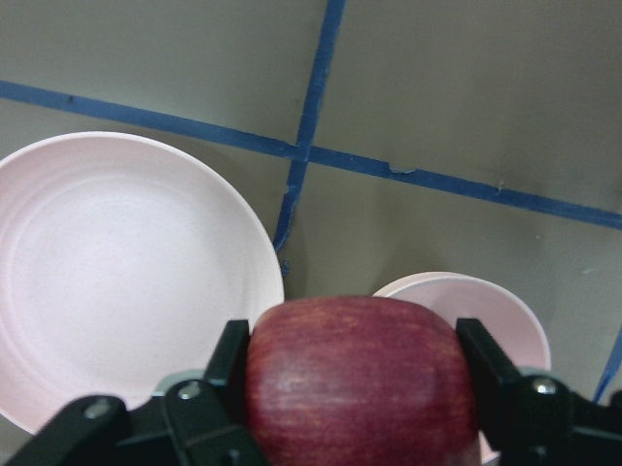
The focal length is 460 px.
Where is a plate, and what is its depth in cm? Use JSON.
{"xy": [454, 295], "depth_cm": 26.7}
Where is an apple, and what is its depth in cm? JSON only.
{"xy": [360, 379], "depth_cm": 12.0}
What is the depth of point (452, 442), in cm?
11.9
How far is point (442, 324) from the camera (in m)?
0.14
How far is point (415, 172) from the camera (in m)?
0.28
